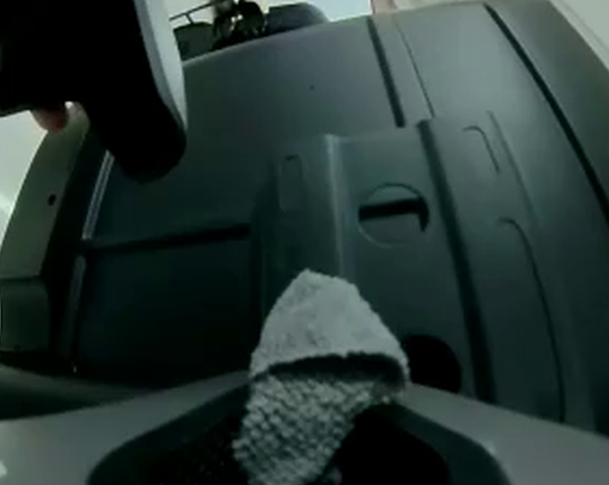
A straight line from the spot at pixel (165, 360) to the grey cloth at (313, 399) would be 8 in long.
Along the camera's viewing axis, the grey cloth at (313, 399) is 3 in out.
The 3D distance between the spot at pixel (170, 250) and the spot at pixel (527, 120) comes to 13 in.
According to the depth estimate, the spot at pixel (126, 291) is 11 in from the camera.
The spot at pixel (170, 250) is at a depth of 11 in.
